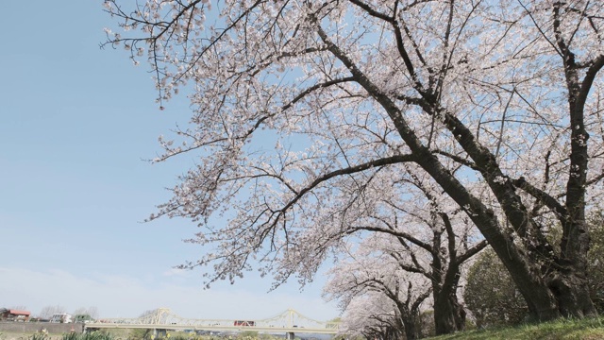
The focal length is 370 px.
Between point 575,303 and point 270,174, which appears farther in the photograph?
point 270,174

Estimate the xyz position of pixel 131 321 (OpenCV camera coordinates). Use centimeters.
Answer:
(-3572, 3177, 7750)

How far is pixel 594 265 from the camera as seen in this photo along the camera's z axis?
6.94 metres

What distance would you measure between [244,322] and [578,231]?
226ft

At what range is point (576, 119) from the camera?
646 cm

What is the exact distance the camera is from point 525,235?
627 centimetres

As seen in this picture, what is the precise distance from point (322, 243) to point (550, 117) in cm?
663

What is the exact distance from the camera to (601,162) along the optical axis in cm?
916

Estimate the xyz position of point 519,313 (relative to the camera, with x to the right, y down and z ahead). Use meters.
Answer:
(5.02, 3.30, 8.52)

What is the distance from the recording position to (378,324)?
115 ft

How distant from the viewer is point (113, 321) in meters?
74.7

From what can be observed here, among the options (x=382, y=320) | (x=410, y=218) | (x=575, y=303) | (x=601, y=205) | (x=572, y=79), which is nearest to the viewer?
(x=575, y=303)

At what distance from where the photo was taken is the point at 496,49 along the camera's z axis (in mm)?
8844

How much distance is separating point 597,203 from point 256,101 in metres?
7.21

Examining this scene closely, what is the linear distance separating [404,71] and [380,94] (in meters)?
2.09

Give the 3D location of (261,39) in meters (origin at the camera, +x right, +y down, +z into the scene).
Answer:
(-0.57, -1.87, 5.28)

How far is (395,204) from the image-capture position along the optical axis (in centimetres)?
1405

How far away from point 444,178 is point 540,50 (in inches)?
170

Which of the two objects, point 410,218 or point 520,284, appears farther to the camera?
point 410,218

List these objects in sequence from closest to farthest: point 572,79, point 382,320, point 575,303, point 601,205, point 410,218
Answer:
point 575,303, point 572,79, point 601,205, point 410,218, point 382,320

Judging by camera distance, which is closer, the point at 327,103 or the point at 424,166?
the point at 424,166

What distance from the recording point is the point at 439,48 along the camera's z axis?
807 centimetres

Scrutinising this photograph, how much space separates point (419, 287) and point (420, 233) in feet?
18.2
